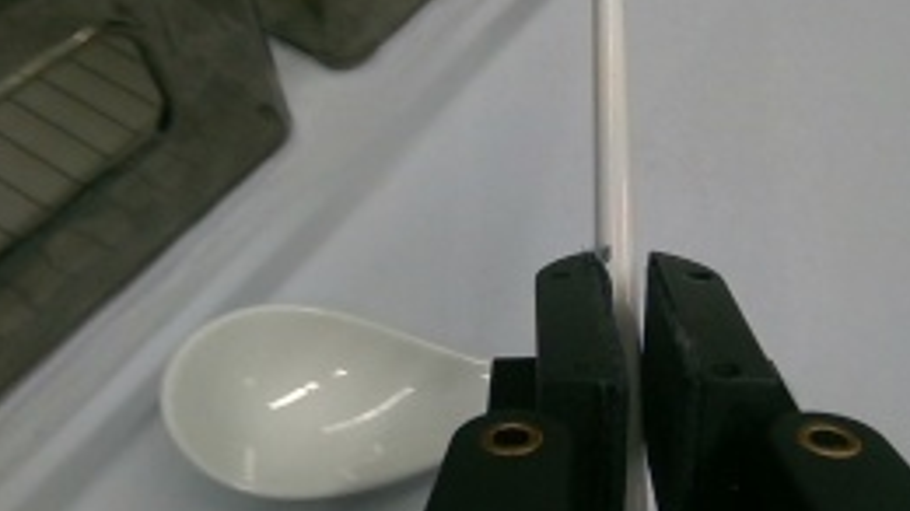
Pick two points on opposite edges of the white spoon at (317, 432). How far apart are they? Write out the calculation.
Physical size ≈ 4.2 cm
Opposite edges: (306, 499), (337, 313)
Apparent size = √((337 - 306)² + (499 - 313)²) = 189 px
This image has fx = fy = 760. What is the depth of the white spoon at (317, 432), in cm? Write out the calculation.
Distance from the camera = focal length · physical size / apparent size = 760 · 4.2 / 189 = 16.9 cm
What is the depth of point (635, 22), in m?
0.25
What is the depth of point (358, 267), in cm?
19.7
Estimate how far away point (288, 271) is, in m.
0.20
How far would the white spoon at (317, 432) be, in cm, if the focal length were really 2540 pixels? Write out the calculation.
Distance from the camera = focal length · physical size / apparent size = 2540 · 4.2 / 189 = 56.4 cm
